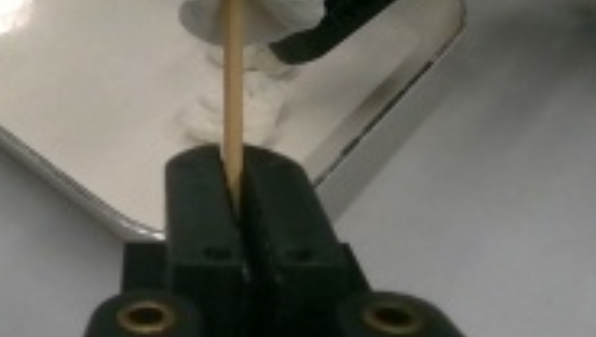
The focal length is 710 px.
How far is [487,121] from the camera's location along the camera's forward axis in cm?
22.9

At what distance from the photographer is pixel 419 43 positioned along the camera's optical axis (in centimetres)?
24.4

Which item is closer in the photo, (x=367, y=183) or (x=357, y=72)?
(x=367, y=183)

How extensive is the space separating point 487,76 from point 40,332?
0.165m

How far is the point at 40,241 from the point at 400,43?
13.7 cm

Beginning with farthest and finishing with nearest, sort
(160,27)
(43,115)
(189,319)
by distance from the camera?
1. (160,27)
2. (43,115)
3. (189,319)

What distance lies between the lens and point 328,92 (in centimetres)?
22.0

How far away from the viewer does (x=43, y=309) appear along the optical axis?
15.2cm

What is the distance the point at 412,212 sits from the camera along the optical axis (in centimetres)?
19.7

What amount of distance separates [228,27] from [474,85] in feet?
0.465

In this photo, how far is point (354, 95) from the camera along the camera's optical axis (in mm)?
221

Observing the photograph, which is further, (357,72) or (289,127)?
(357,72)

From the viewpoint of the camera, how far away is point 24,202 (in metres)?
0.170

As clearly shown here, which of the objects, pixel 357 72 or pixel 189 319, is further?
pixel 357 72

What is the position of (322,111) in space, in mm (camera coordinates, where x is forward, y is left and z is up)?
(213, -6, 17)

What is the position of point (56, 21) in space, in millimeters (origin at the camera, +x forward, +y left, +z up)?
(218, 78, 48)

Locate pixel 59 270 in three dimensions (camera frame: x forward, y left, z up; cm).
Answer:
(15.9, 5.6, -2.4)

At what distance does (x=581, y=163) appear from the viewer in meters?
0.224

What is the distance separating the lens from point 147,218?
173mm

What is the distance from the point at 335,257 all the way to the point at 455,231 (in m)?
0.124

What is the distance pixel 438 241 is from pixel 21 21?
14.2cm

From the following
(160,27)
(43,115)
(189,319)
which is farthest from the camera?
(160,27)
